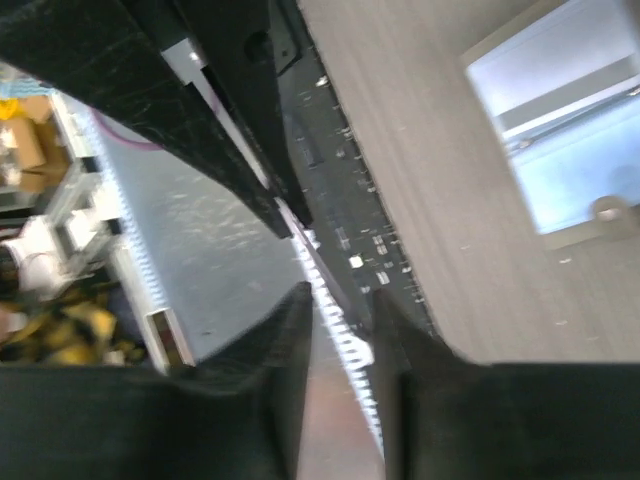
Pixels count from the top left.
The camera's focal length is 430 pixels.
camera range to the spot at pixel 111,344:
0.90 metres
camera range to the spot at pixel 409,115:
0.36 metres
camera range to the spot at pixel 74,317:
0.94 metres
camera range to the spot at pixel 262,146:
0.13 metres
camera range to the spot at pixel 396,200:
0.39 metres
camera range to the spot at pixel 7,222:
3.58 metres
